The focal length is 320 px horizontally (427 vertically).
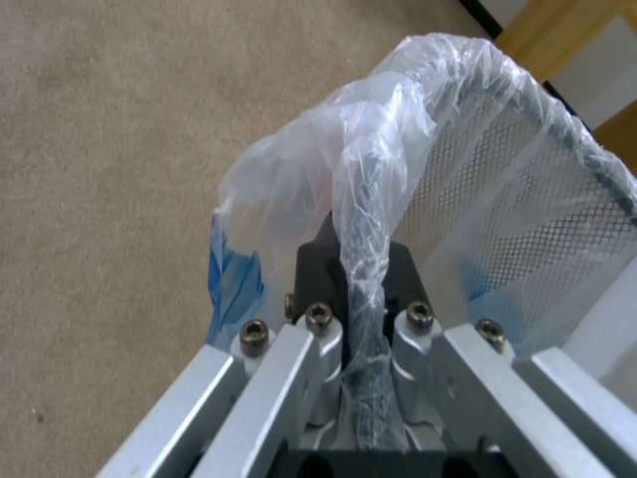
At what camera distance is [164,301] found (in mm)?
410

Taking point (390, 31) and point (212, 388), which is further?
point (390, 31)

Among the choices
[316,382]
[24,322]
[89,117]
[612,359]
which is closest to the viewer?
[316,382]

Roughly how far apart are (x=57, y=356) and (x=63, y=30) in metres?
0.36

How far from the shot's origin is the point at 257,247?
175mm

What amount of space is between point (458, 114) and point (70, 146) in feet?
1.55

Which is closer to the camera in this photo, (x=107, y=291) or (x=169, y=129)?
(x=107, y=291)

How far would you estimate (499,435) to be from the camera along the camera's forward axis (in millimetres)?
66

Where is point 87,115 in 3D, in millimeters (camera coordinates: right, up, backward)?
(-318, 129, -441)

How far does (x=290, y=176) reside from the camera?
0.493 feet

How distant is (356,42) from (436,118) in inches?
30.32

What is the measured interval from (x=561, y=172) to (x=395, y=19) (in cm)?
94.6

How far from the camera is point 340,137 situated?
12.0 centimetres

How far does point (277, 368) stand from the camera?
0.08 m

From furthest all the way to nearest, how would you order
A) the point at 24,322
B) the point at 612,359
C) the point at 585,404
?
1. the point at 24,322
2. the point at 612,359
3. the point at 585,404

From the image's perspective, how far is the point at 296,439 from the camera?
80mm

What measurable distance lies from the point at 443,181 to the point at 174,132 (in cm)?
43.7

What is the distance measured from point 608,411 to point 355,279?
63 millimetres

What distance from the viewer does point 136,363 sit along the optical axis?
0.37 metres

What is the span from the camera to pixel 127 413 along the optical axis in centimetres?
35.3

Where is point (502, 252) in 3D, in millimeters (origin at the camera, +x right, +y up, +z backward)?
(125, -7, -215)

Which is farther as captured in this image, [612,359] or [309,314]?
[612,359]

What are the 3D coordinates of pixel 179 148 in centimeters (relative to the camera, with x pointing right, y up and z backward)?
(-21.1, 10.5, -49.2)
